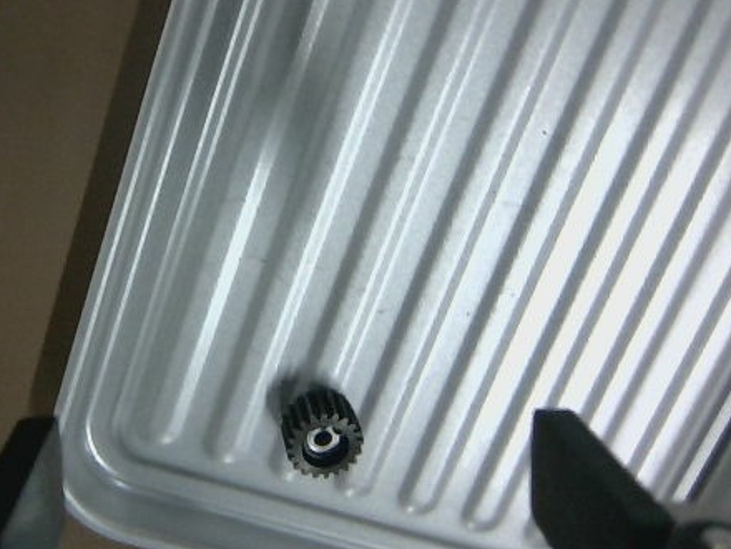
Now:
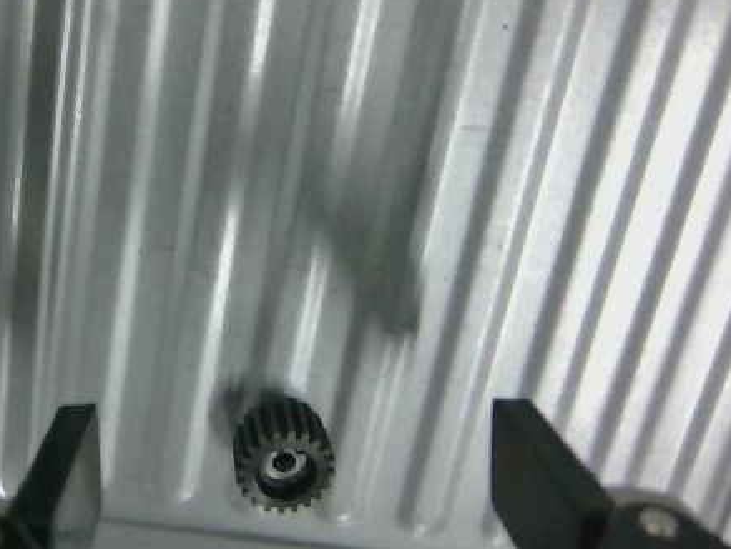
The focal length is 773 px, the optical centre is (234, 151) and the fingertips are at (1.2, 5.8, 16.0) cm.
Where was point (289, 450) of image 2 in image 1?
[329, 429]
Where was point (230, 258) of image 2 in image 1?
[307, 274]
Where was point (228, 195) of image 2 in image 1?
[316, 224]
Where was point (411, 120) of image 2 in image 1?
[463, 190]
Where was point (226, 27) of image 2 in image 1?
[341, 99]
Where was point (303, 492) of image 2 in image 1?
[335, 463]
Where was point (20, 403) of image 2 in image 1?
[118, 366]
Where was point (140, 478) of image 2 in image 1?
[202, 437]
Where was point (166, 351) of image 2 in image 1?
[243, 339]
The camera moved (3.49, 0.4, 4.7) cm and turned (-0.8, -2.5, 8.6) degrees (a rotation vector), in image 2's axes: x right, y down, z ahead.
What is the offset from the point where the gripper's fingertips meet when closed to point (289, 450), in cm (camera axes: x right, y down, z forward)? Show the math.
Same point in image 1: (329, 429)
Lens distortion: small
With the camera's turn undone = (329, 429) rotated by (0.8, 2.5, -8.6) degrees = (403, 399)
Shift in x = 403 - 289 = 114 px
Pixels from centre = 403 - 234 = 169 px
Depth = (focal length × move right - pixels from centre × move ahead) / shift = (773 × 3.49 - 169 × 4.7) / 114 = (2697.77 - 794.3) / 114 = 1903.47 / 114 = 16.7 cm
Right of the camera = (x - centre x) × depth / focal length = (289 - 234) × 16.7 / 773 = 1.2 cm
Down from the camera = (y - centre y) × depth / focal length = (450 - 151) × 16.7 / 773 = 6.5 cm
From the fingertips = (right, down, depth) - fingertips = (1.2, 6.5, 16.7) - (1.2, 5.8, 16.0) = (0.0, 0.7, 0.7) cm
Between the fingers? maybe
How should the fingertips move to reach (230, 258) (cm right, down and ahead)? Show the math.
Same point in image 1: (307, 274)
Lens distortion: small
With the camera's turn undone = (307, 274) rotated by (0.8, 2.5, -8.6) degrees = (358, 249)
Shift in x = 358 - 230 = 128 px
Pixels from centre = 358 - 234 = 124 px
Depth = (focal length × move right - pixels from centre × move ahead) / shift = (773 × 3.49 - 124 × 4.7) / 128 = (2697.77 - 582.8) / 128 = 2114.97 / 128 = 16.5 cm
Right of the camera = (x - centre x) × depth / focal length = (230 - 234) × 16.5 / 773 = -0.1 cm
Down from the camera = (y - centre y) × depth / focal length = (258 - 151) × 16.5 / 773 = 2.3 cm
From the fingertips = (right, down, depth) - fingertips = (-0.1, 2.3, 16.5) - (1.2, 5.8, 16.0) = (-1.3, -3.5, 0.5) cm
Between the fingers? no
